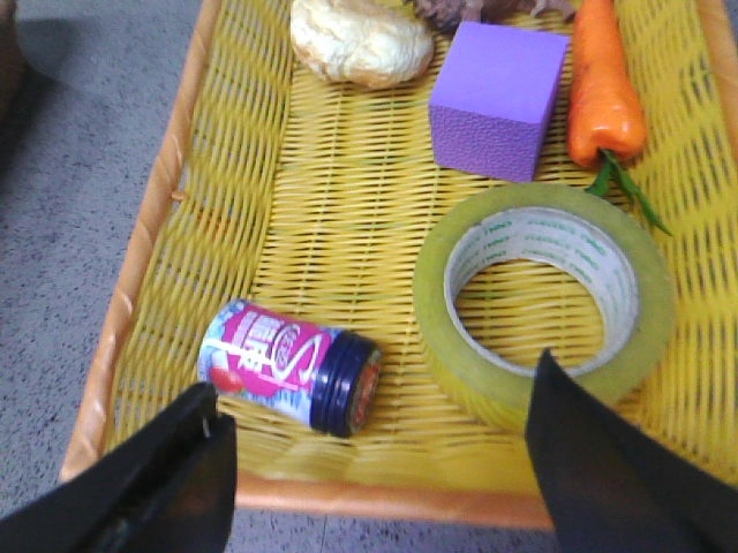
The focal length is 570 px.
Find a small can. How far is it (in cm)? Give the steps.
Pixel: (311, 371)
Opposite edges: (204, 341), (372, 392)
Size in pixels = sqrt((372 - 204)**2 + (392 - 341)**2) = 176 px
Physical size ~ 8.3 cm
Depth = focal length * physical size / size in pixels = 570 * 8.3 / 176 = 26.9 cm
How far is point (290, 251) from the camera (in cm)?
34.2
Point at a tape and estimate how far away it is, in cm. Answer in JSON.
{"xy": [562, 227], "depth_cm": 27.5}
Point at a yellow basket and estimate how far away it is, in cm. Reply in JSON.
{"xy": [298, 190], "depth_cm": 36.1}
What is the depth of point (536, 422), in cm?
10.8
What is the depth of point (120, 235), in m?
0.375
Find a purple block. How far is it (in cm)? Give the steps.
Pixel: (492, 97)
Opposite edges: (434, 85), (550, 112)
Size in pixels = sqrt((550 - 434)**2 + (112 - 85)**2) = 119 px
Physical size ~ 6.1 cm
Depth = focal length * physical size / size in pixels = 570 * 6.1 / 119 = 29.2 cm
